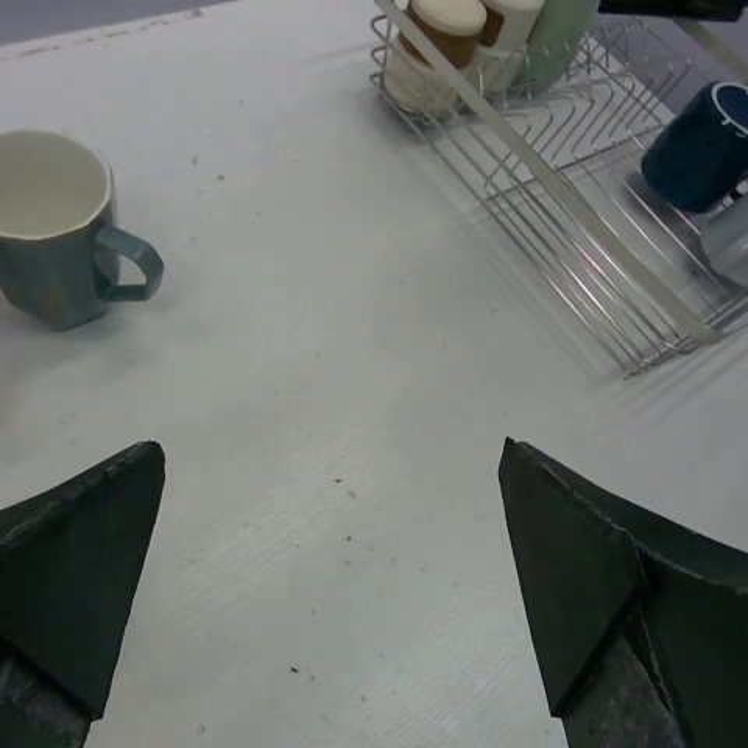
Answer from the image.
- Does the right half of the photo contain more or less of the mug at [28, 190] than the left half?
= less
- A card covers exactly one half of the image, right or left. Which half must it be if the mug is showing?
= right
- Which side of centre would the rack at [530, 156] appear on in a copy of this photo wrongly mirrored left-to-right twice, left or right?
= right
